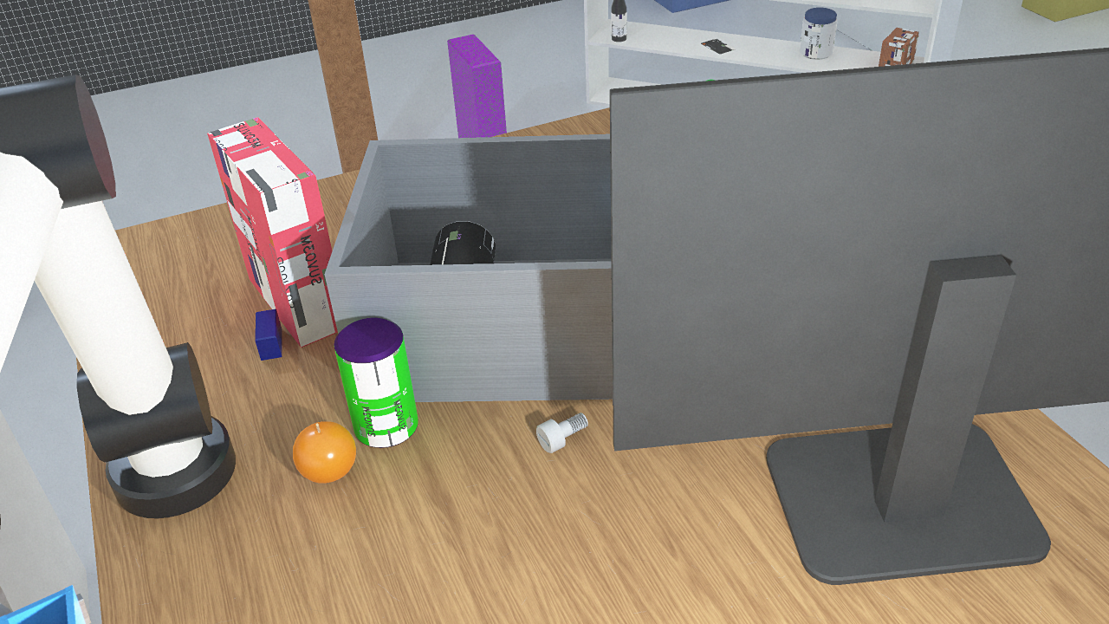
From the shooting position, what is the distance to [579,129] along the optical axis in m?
1.520

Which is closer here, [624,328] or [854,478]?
[624,328]

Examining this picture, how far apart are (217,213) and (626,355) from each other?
2.632ft

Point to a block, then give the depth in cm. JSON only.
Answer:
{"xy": [268, 334], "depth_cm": 111.8}

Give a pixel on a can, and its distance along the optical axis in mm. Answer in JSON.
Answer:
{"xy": [377, 381], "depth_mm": 960}

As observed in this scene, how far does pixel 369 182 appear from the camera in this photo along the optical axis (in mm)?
1113

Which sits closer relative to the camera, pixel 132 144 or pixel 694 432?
pixel 694 432

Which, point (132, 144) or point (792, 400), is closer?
point (792, 400)

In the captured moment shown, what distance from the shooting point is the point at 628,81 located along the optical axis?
2.995m

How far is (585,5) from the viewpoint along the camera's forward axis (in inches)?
107.54

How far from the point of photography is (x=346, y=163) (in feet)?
8.247

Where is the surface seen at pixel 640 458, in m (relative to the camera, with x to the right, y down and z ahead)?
(0.085, 0.144, 0.994)

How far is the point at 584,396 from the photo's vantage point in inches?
41.69

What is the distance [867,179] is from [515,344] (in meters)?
0.422

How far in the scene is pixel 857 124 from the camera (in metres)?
0.680

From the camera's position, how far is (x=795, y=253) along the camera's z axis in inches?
29.23

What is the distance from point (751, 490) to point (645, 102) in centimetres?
44.6

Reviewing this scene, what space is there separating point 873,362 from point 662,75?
2338 mm

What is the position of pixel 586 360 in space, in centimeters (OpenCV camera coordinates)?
(3.3, 4.9, 102.7)
